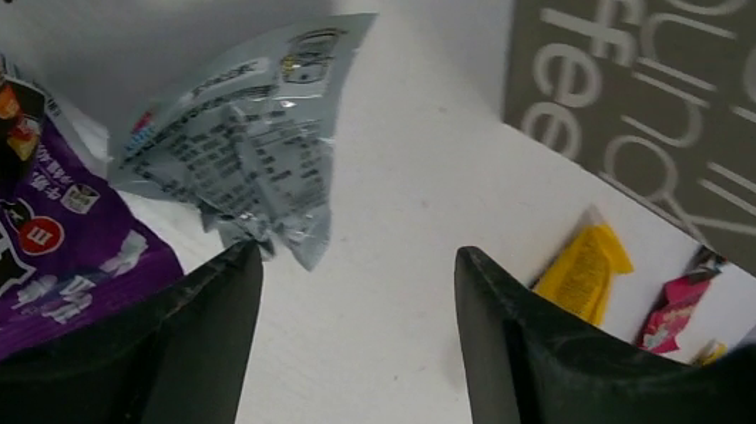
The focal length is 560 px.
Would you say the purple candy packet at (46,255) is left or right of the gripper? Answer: left
